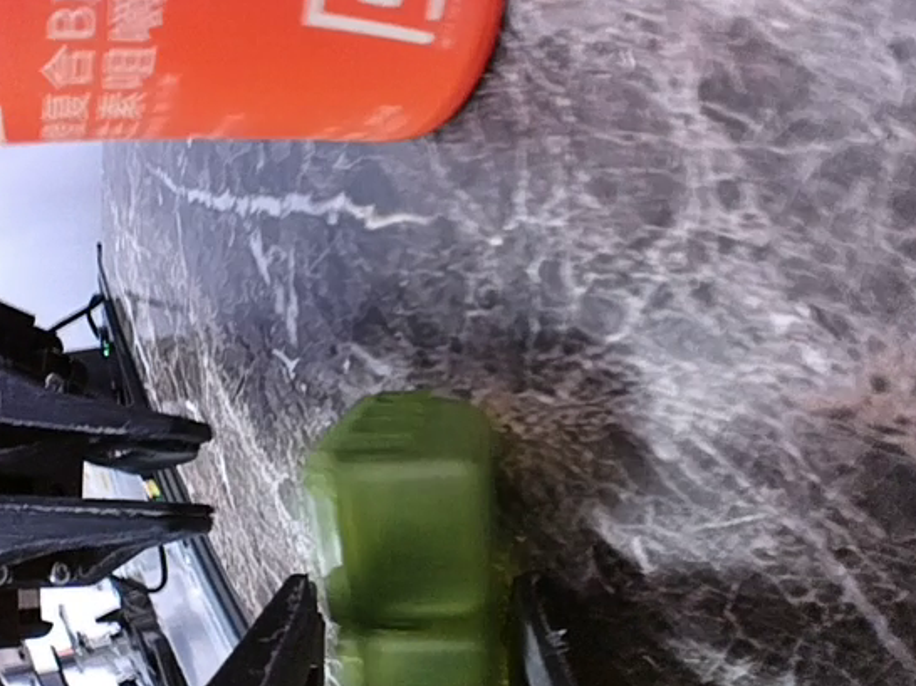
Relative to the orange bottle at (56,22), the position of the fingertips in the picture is lower.
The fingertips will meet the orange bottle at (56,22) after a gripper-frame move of 1.6 inches left, 3.7 inches up and 0.1 inches back.
